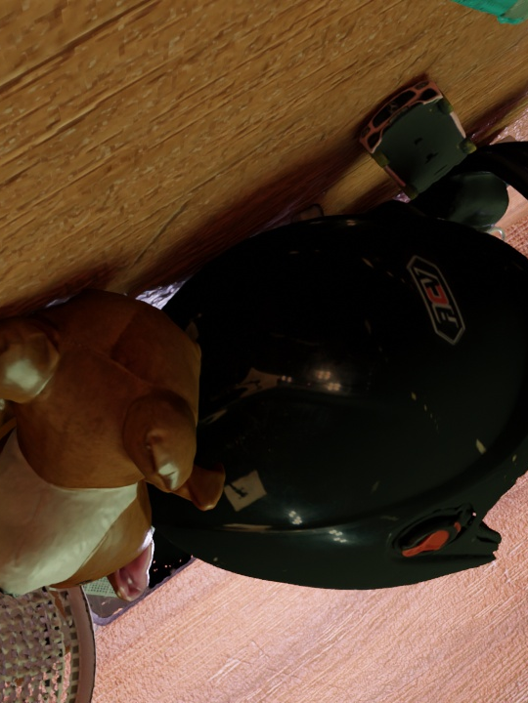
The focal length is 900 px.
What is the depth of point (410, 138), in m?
0.525
